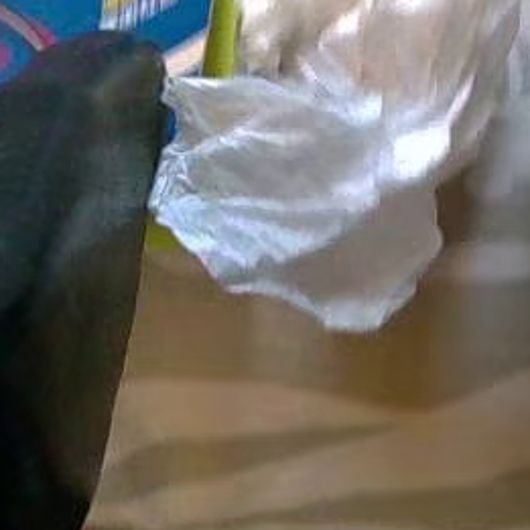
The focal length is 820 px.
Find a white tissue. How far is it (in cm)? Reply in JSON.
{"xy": [303, 169], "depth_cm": 8.8}
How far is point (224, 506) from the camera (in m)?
0.14
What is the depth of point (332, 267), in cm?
9.1
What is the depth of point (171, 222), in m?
0.09
